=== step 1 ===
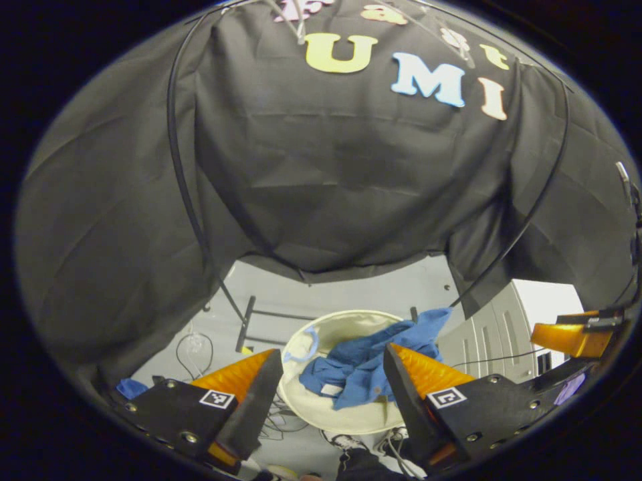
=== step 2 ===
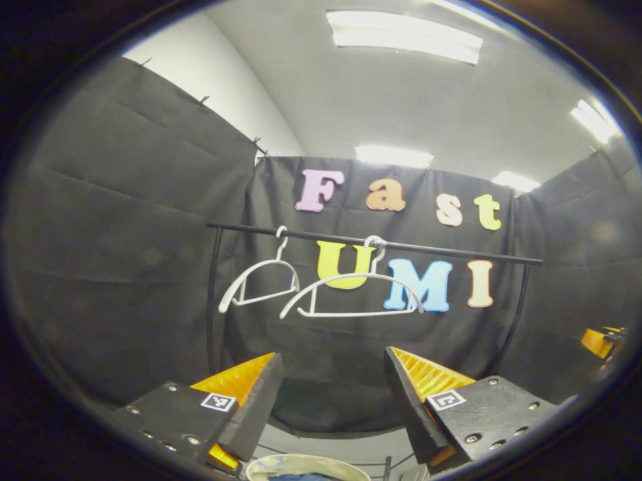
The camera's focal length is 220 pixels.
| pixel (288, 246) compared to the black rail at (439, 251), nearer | The black rail at (439, 251) |
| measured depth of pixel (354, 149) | 3252 mm |
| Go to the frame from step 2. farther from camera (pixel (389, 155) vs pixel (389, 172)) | Pixel (389, 155) |
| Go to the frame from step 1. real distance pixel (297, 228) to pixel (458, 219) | 916 mm |
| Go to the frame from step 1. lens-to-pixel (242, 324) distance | 851 mm |
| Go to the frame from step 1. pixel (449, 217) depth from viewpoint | 1048 mm |
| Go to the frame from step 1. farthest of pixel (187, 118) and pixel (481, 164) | Pixel (481, 164) |
